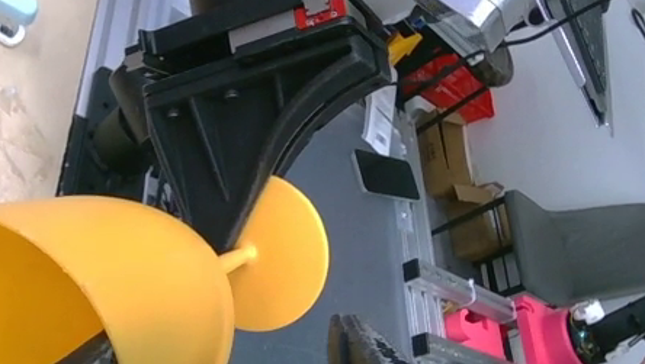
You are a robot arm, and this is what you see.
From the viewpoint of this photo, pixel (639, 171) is 102 inches away.
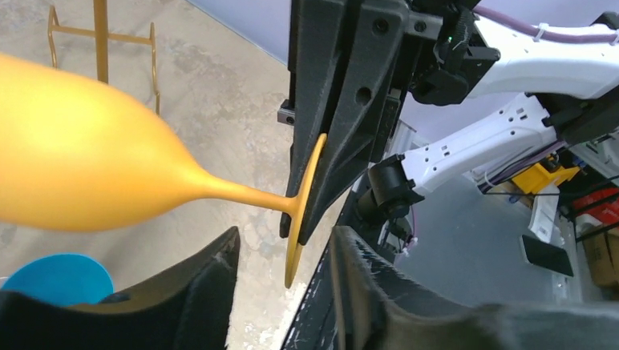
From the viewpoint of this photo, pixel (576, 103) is 16 inches away.
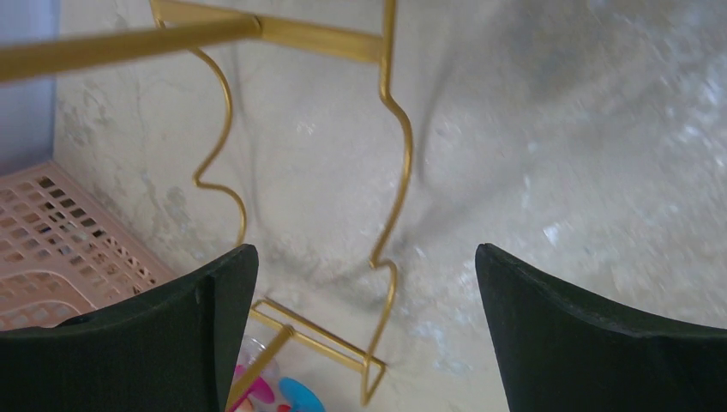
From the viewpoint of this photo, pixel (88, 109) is 16 inches away.
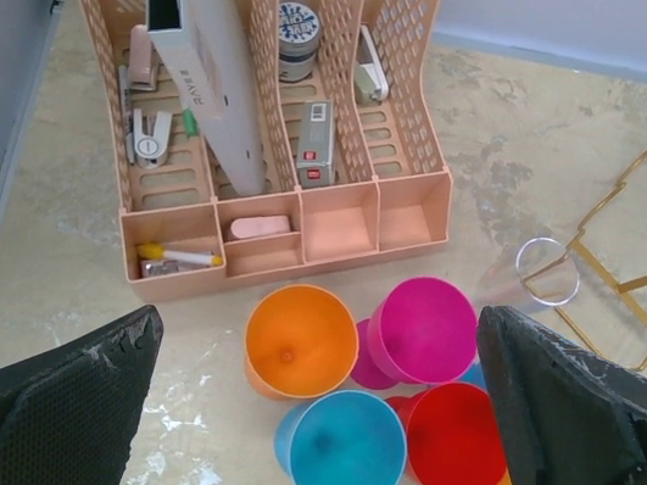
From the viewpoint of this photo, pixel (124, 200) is 20 inches away.
